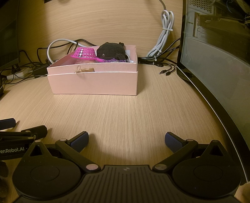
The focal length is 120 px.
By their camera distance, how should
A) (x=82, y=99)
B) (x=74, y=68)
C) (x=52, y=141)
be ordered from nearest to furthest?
(x=52, y=141), (x=74, y=68), (x=82, y=99)

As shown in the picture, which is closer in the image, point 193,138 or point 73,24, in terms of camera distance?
point 193,138

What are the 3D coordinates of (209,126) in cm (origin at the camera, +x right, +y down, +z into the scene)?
(14.3, 3.4, 16.5)

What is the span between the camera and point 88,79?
213 millimetres

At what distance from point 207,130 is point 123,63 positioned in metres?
0.184

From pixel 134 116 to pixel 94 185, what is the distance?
0.483 ft

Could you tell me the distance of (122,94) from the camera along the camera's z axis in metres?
0.232

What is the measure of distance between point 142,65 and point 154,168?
36.8cm

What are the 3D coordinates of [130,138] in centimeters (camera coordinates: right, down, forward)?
(0.5, 4.3, 15.4)

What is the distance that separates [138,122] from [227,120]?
0.144 m

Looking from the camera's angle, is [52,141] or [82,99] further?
[82,99]

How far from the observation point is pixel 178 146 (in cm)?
9.6

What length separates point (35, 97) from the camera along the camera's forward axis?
0.774 feet

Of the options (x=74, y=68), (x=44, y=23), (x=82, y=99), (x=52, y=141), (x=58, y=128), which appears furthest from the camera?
(x=44, y=23)

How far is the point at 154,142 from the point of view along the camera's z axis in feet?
0.482

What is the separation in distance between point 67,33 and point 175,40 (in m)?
0.386

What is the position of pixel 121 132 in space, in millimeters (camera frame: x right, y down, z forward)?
(-8, 37, 161)

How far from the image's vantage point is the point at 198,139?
0.147m

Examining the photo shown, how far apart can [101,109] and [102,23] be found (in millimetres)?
313

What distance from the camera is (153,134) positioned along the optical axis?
0.519 ft

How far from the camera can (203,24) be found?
220 millimetres

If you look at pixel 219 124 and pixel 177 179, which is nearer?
pixel 177 179

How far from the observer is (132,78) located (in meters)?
0.208
